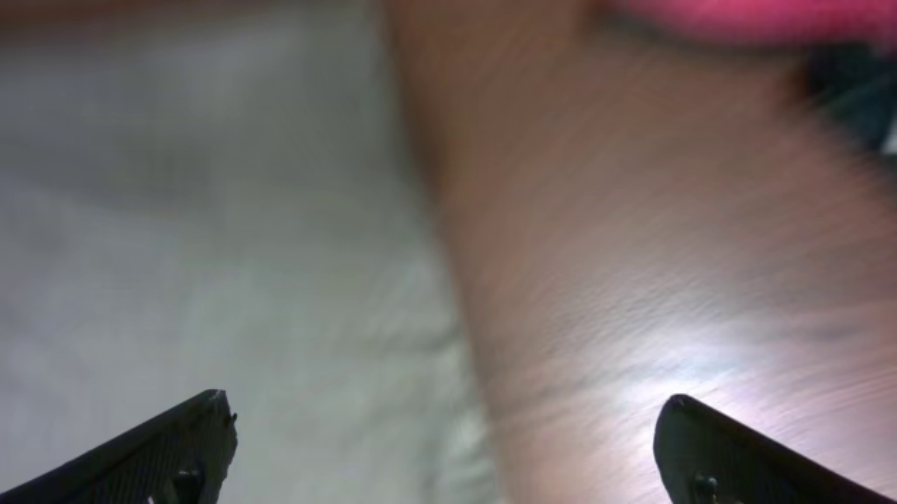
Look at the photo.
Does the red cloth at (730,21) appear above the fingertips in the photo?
Yes.
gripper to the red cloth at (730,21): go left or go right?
Right.
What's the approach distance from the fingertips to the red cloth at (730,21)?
Approx. 9.2 centimeters.
